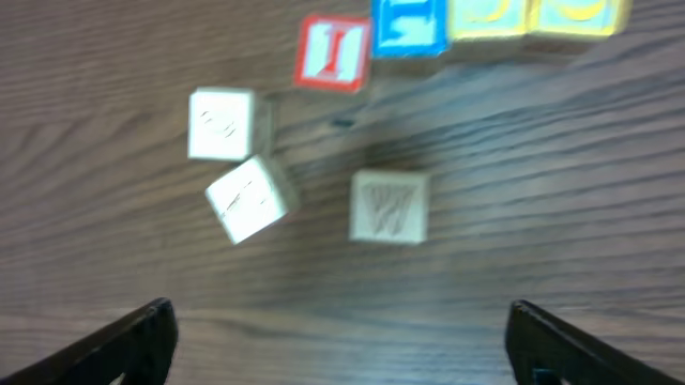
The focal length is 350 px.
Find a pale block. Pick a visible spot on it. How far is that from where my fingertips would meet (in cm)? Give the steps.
Where the fingertips would meet: at (338, 318), depth ≈ 9.5 cm
Pale block: at (231, 113), depth ≈ 15.9 cm
Forward = object depth − fingertip depth = 15.9 − 9.5 = 6.4 cm
Right of the fingertips ≈ -4.9 cm
Down from the fingertips ≈ -7.0 cm
Straight-line distance = √(forward² + right² + down²) = √(6.4² + (-4.9)² + (-7.0)²) = 10.7 cm
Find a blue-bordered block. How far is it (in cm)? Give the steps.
Pixel: (410, 20)
Edge pixels: (374, 29), (445, 29)
Span in the image = 445 − 374 = 71 px
Real span ≈ 2.8 cm
Distance = focal length × real span ÷ span in the image = 350 × 2.8 ÷ 71 = 13.8 cm
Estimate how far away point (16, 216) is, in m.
0.23
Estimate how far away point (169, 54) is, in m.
0.20
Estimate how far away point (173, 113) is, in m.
0.20
